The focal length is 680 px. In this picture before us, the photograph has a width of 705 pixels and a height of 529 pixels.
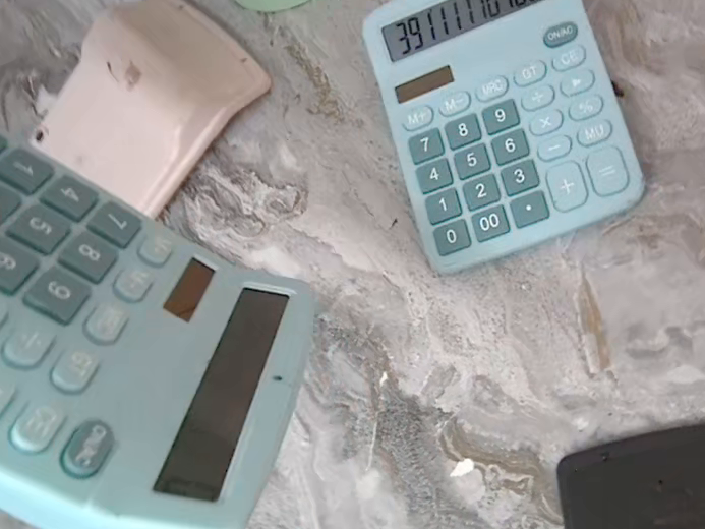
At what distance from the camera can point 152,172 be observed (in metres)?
0.446

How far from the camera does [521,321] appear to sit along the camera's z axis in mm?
355

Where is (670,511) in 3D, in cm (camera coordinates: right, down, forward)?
(13.9, 10.0, 27.5)

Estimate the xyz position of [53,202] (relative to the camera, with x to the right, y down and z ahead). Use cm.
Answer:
(-8.9, -1.6, 22.3)

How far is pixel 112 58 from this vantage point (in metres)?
0.471

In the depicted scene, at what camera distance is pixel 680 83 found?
0.367m

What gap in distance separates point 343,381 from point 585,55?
0.212 meters

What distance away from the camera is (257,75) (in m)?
0.457

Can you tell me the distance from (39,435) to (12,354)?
2.2cm

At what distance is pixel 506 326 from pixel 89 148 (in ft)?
0.964

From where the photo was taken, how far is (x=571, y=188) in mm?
352

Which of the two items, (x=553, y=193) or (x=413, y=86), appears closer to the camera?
(x=553, y=193)

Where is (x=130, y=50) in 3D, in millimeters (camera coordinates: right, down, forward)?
(-136, -125, 465)

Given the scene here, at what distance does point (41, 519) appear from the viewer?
18.5 cm

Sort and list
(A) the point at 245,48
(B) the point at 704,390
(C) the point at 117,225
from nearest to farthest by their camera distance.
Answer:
(C) the point at 117,225 → (B) the point at 704,390 → (A) the point at 245,48

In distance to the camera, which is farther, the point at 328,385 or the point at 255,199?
the point at 255,199

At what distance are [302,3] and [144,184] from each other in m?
0.153

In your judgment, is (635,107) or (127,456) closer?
(127,456)

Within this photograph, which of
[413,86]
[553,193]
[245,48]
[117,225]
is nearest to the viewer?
[117,225]

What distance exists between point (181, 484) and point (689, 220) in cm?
28.0

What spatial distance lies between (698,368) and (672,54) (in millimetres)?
168

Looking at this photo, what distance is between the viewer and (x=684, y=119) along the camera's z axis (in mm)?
359

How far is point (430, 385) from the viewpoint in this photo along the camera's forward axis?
14.20 inches
